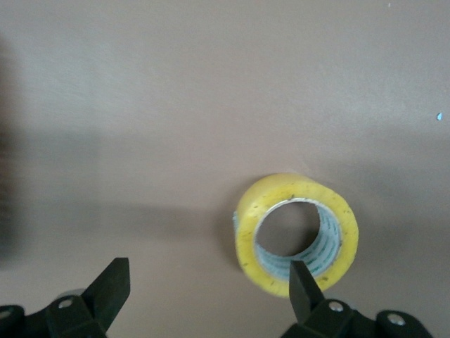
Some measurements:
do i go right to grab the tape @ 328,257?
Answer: Yes
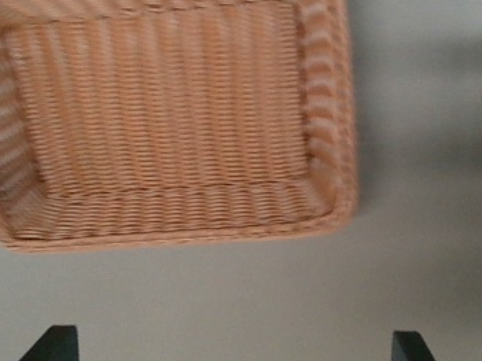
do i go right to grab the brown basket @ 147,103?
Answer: No
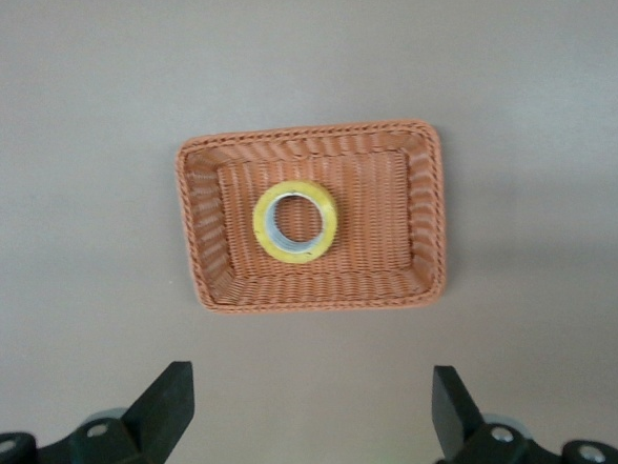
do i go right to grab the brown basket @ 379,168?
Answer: Yes
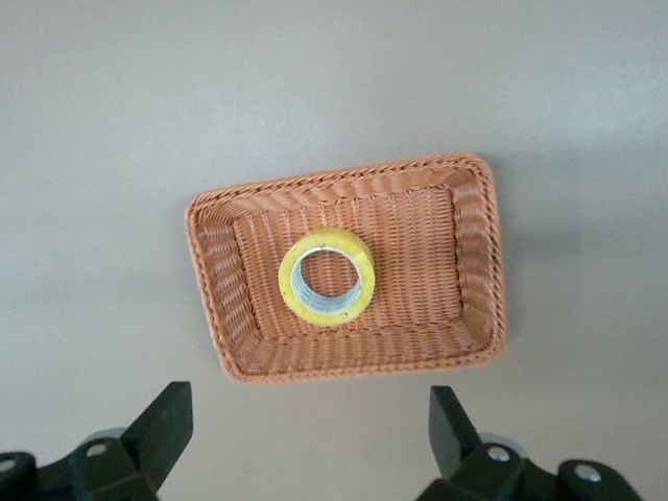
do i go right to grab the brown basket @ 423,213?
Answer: Yes
